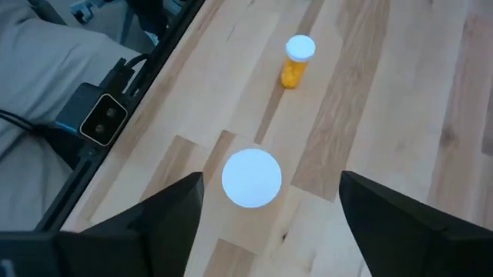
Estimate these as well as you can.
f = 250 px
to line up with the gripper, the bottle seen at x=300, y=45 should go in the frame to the left.
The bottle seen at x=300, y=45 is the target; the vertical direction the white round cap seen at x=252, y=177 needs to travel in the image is up.
